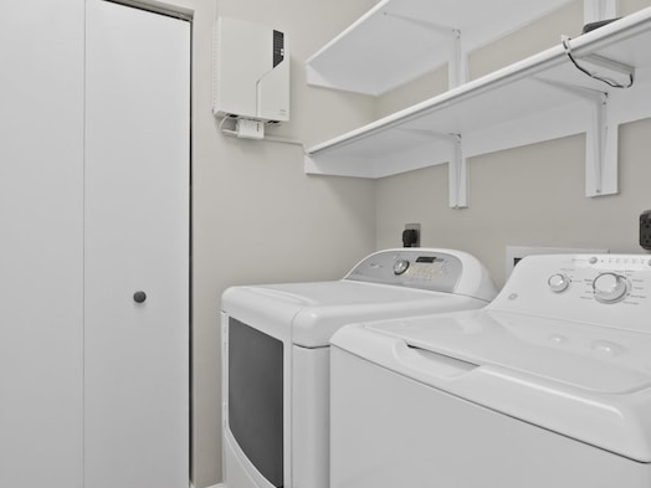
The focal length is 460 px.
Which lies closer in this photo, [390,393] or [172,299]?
[390,393]

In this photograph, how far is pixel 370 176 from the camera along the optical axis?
2.19 meters

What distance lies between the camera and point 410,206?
2000mm

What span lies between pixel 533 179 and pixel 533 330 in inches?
29.1

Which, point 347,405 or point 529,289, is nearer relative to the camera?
point 347,405

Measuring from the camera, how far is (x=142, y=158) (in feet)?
5.57

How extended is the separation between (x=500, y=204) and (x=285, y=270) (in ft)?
2.98

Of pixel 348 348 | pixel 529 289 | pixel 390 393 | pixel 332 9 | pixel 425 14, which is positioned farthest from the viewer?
pixel 332 9

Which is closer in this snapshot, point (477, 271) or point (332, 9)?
point (477, 271)

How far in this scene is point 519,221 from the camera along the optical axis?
1495mm

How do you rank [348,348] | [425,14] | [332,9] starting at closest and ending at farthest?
[348,348] → [425,14] → [332,9]

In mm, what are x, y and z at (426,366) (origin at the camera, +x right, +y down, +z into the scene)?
(160, 194, 710)

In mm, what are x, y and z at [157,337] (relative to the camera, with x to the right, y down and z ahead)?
(-633, 352, 1719)

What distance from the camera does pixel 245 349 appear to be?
137cm

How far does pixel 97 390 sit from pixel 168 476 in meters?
0.43

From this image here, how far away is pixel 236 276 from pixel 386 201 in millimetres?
795

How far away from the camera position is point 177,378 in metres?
1.75

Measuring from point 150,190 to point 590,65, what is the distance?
1.43 metres

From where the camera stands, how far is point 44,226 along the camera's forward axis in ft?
5.06

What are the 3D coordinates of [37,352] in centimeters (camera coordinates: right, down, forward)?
(-96, 36, 153)

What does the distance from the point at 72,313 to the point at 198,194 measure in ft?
2.00

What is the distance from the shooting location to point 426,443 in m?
0.68

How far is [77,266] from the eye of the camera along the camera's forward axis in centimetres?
159
